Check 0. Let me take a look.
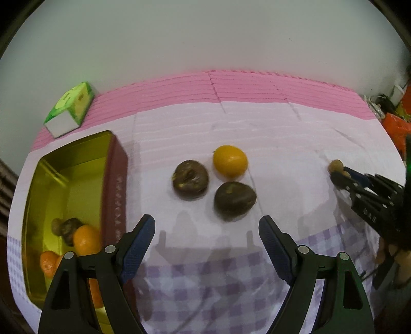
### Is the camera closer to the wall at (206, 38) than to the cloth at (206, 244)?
No.

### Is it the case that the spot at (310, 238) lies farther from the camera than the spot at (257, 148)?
No.

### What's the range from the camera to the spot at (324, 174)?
18.5 centimeters.

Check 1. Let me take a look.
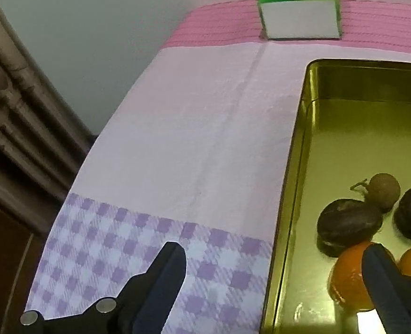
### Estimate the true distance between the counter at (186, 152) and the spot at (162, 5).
38.6 centimeters.

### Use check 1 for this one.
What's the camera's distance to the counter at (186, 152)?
27.5 centimeters.

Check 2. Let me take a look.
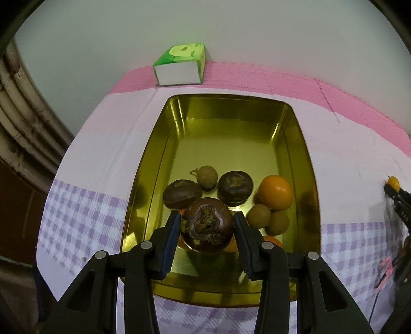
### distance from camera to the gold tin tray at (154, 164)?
18.1 centimeters.

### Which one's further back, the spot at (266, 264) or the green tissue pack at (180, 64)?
The green tissue pack at (180, 64).

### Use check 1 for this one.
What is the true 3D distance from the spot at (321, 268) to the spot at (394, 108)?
16.4 centimeters.

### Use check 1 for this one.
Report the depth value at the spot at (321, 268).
17.3 centimeters.

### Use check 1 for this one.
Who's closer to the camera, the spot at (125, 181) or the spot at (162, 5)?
The spot at (125, 181).

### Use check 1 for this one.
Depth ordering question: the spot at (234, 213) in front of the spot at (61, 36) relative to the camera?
Yes.

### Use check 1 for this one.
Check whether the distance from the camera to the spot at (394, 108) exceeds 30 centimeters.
No.

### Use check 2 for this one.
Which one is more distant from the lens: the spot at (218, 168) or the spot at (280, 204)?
The spot at (218, 168).

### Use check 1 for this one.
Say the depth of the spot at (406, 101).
21.7 centimeters.

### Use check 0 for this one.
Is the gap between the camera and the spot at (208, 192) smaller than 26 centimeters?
Yes.

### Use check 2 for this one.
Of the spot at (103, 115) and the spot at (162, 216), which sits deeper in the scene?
The spot at (103, 115).

